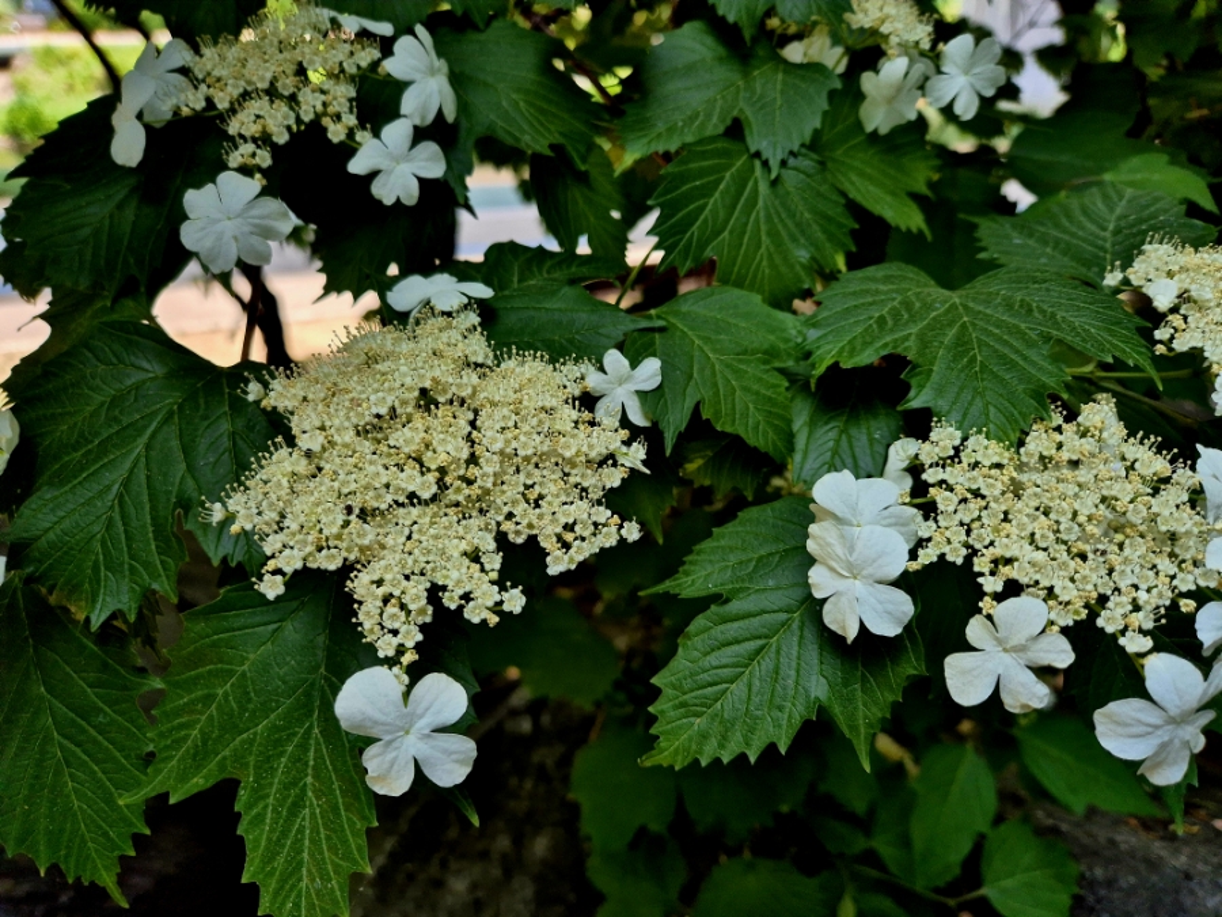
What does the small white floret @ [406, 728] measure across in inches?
1.0 in
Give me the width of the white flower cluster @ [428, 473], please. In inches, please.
3.1 in
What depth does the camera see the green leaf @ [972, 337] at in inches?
9.4 in
